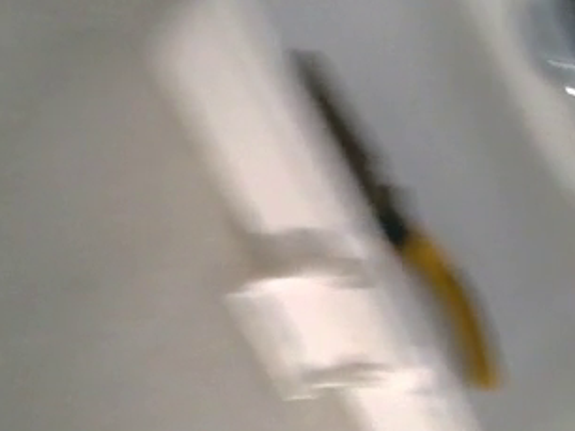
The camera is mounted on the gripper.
* **depth reading for the spot at pixel (x=472, y=142):** 34.9 cm
* **depth reading for the spot at pixel (x=245, y=270):** 28.7 cm
* **the spot at pixel (x=245, y=270) / the spot at pixel (x=474, y=364) distance:** 11.2 cm
* **the spot at pixel (x=192, y=362)/the spot at pixel (x=474, y=364) farther from lens:** the spot at pixel (x=474, y=364)
* **distance the spot at pixel (x=369, y=287) to the spot at pixel (x=265, y=179):** 5.6 cm
* **the spot at pixel (x=369, y=287) depth value:** 22.8 cm
* **the spot at pixel (x=222, y=136) distance to camera:** 27.6 cm
